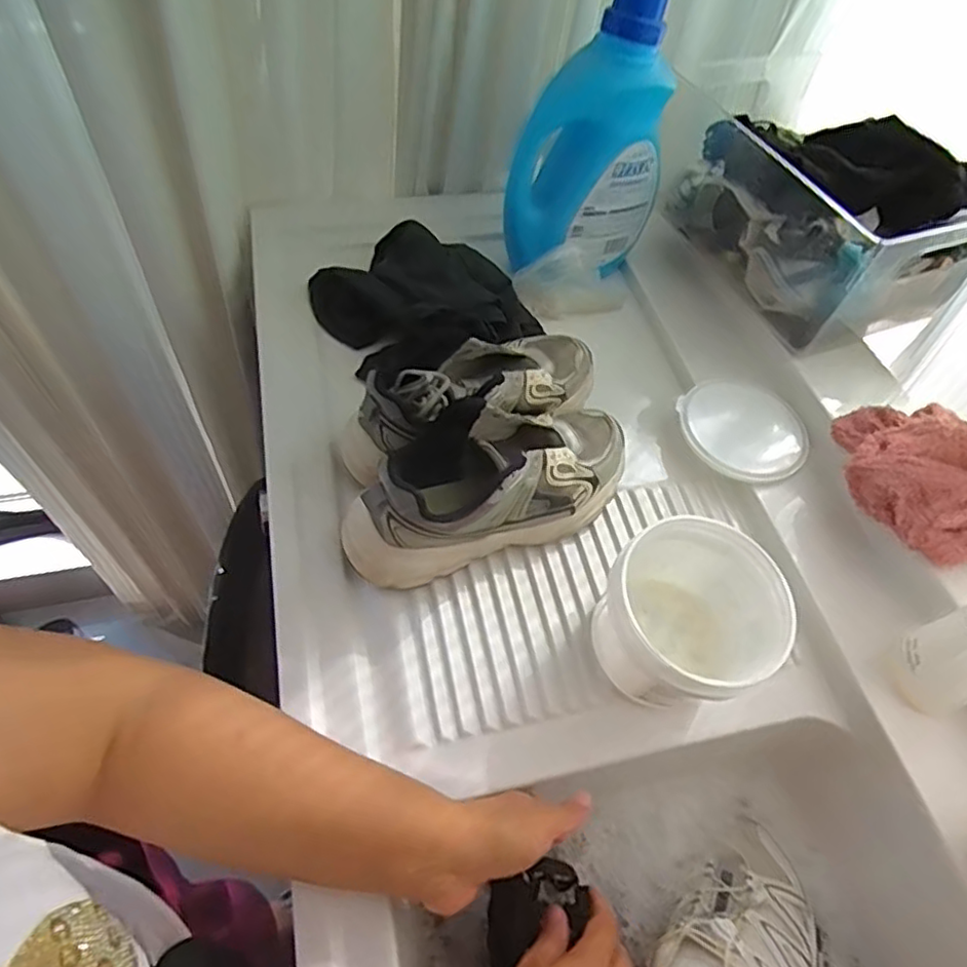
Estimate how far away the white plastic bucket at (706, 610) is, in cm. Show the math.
Edges: (592, 614), (797, 612)
Real size across the view ≈ 14.7 cm
Apparent size = √((797 - 592)² + (614 - 612)²) = 205 px
Focal length ≈ 660 px
Depth = focal length × real size / apparent size = 660 × 14.7 / 205 = 47.3 cm
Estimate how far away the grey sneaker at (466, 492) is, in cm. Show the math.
Edges: (340, 528), (624, 435)
Real size across the view ≈ 23.9 cm
Apparent size = √((624 - 340)² + (528 - 435)²) = 299 px
Depth = focal length × real size / apparent size = 660 × 23.9 / 299 = 52.8 cm
